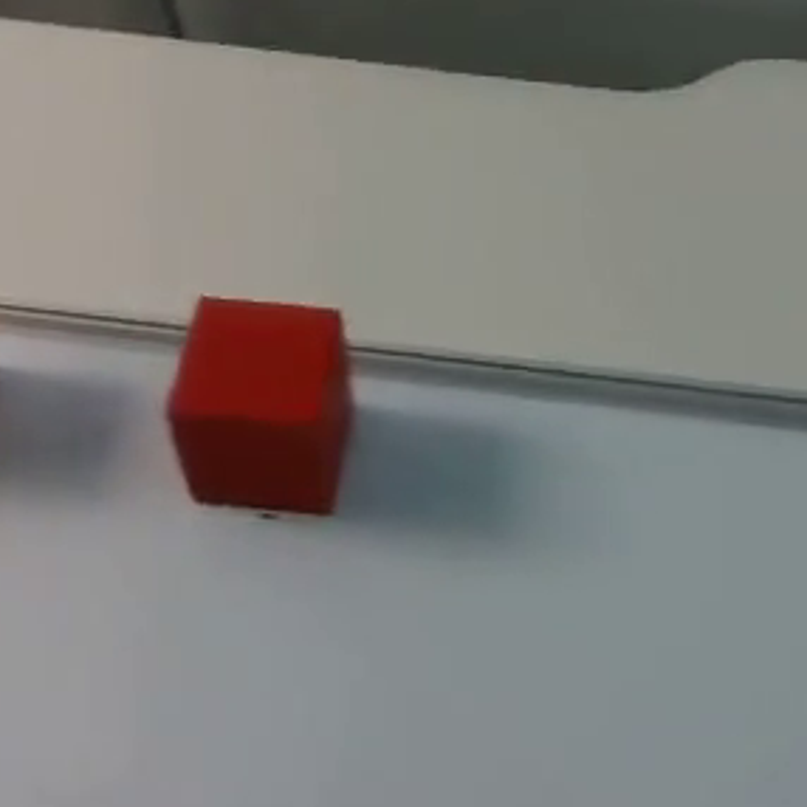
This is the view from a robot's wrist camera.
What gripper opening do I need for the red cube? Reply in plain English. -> Width-wise, the red cube comes in at 6.1 cm.
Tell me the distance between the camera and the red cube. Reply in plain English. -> From where the picture was taken, the red cube is about 53.4 cm away.
